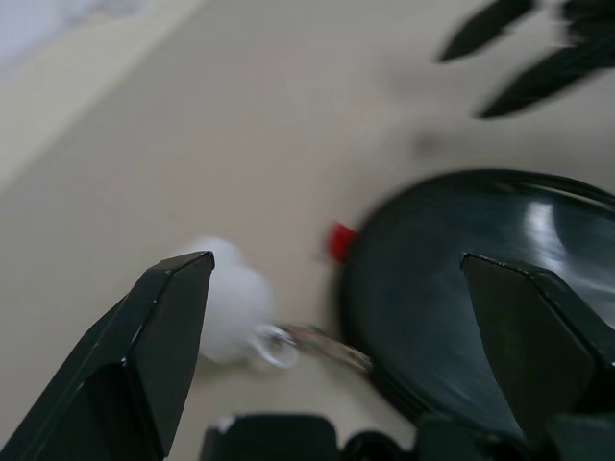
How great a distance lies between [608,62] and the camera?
187 millimetres

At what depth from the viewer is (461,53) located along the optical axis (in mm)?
261

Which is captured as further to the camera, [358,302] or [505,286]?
[358,302]

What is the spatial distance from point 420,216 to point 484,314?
0.150 meters

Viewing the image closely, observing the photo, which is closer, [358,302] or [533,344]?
[533,344]

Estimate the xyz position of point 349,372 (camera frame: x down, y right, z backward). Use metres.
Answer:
(0.070, 0.021, -0.190)

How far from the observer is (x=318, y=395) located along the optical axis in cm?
18.4

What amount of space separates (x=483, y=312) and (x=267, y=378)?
0.128 m

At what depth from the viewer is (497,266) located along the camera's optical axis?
0.288 ft

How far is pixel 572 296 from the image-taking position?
0.233 feet

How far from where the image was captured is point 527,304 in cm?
7.6

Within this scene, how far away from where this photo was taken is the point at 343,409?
0.179 metres

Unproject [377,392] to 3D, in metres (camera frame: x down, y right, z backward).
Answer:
(0.077, 0.034, -0.183)

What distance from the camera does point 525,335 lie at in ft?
0.247

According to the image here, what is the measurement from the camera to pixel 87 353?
0.060m

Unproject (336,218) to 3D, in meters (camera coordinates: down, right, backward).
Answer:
(-0.010, 0.020, -0.253)

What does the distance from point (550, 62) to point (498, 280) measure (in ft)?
0.556

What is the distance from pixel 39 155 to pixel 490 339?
1.375 feet

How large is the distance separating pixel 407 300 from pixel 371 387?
0.160 feet

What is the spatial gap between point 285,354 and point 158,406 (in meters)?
0.136

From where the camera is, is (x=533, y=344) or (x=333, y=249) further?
(x=333, y=249)
